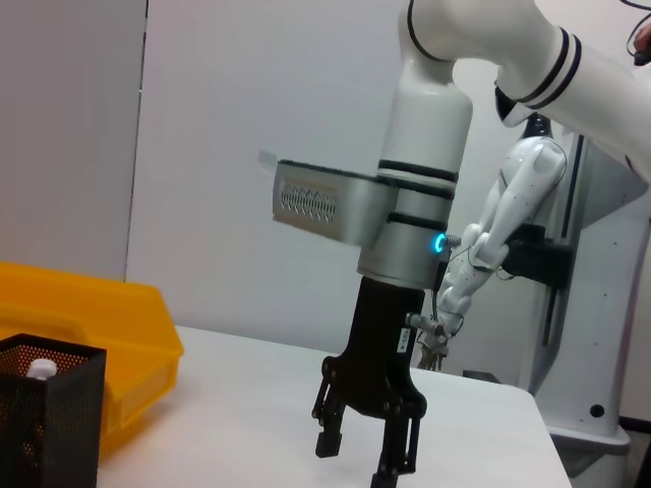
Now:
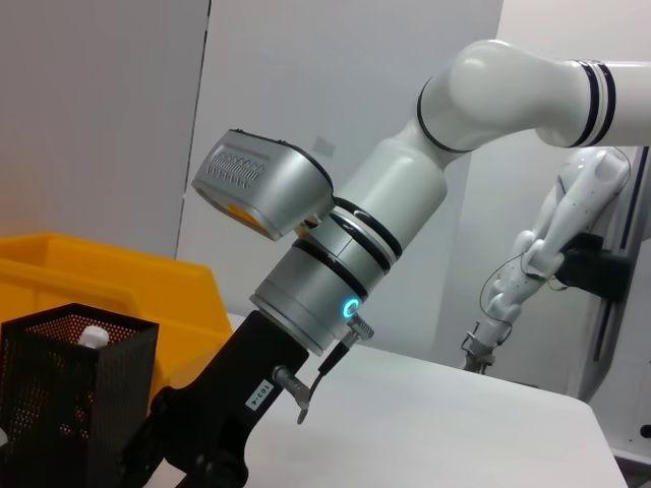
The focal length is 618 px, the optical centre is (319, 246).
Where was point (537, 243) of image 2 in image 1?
[483, 236]
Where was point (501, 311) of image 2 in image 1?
[453, 304]
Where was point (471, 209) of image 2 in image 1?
hidden
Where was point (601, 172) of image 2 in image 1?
[539, 165]
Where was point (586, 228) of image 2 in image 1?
[528, 219]
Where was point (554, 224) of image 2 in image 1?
[498, 216]
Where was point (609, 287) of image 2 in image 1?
[553, 274]
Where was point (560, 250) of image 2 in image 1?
[505, 242]
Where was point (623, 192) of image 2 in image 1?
[561, 183]
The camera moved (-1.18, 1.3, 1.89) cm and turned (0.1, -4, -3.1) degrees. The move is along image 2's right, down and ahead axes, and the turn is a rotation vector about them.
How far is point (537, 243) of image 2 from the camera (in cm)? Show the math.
In image 1: (483, 236)
Lens distortion: small
Corrected for the turn = (483, 236) rotated by (-0.1, 4, 3.1) degrees = (530, 247)
Shift in x = 530 − 537 = -7 px, too small to triangulate
Depth ≈ 187.5 cm
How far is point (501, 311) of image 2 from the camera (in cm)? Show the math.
In image 1: (453, 304)
Lens distortion: small
Corrected for the turn = (453, 304) rotated by (-0.1, 4, 3.1) degrees = (495, 315)
Shift in x = 495 − 501 = -6 px, too small to triangulate
Depth ≈ 191.5 cm
